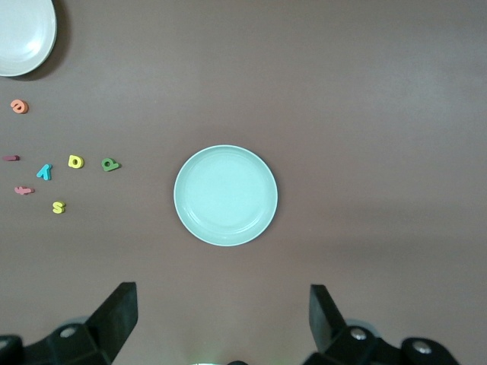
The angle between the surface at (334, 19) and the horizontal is 0 degrees.
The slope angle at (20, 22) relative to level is 0 degrees.
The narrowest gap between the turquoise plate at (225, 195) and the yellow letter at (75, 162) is 8 inches.
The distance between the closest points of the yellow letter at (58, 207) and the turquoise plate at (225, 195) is 9 inches.
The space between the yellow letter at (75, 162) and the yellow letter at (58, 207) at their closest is 3 inches.
